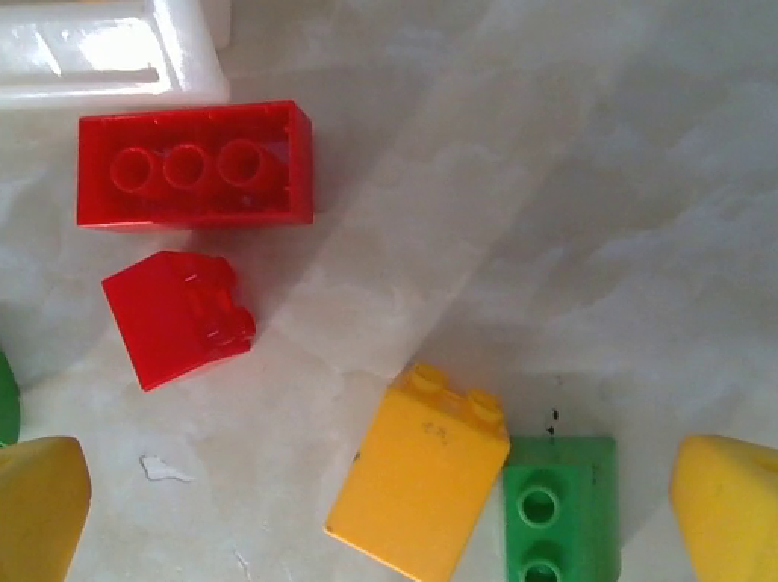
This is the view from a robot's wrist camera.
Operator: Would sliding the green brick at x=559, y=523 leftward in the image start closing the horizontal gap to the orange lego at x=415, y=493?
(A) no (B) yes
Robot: B
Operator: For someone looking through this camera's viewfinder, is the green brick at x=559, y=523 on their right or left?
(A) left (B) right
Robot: B
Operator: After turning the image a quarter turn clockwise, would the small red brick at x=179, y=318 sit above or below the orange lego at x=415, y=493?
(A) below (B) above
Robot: B
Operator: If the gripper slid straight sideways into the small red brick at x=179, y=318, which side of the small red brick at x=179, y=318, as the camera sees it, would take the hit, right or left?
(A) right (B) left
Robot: A
